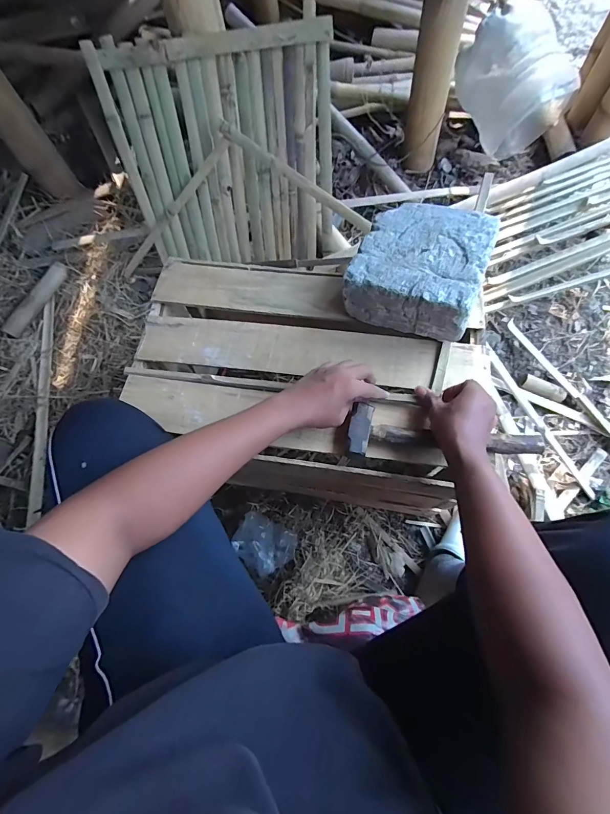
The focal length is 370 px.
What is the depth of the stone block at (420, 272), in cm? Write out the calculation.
Endpoints: (350, 260), (480, 294)
Physical size ≈ 21.5 cm
Size in the image = √((480 - 350)² + (294 - 260)²) = 134 px
Distance from the camera = focal length · physical size / size in the image = 370 · 21.5 / 134 = 59.4 cm
